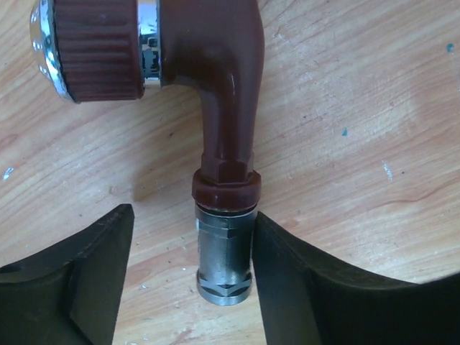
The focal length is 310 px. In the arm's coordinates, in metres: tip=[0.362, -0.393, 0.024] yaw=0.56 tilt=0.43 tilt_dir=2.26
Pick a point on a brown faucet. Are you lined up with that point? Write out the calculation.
Brown faucet: pixel (117, 47)
Where the gripper would land: (191, 206)
Gap right in the picture ≈ -0.018 m
Gap up in the picture ≈ 0.076 m
Picture right, in the arm's axes = (cos(yaw), sin(yaw)) = (cos(0.56), sin(0.56)) = (0.847, 0.531)
Picture up, in the arm's axes = (-sin(yaw), cos(yaw)) = (-0.531, 0.847)
Move = gap right · picture right + gap up · picture up = -0.018 · (0.847, 0.531) + 0.076 · (-0.531, 0.847) = (-0.056, 0.055) m
Goal = tip + move = (0.362, -0.393) + (-0.056, 0.055) = (0.306, -0.338) m
Length of the move = √((-0.056)² + 0.055²) = 0.078 m
Lined up (within 0.02 m)? 0.078 ≥ 0.02, so no
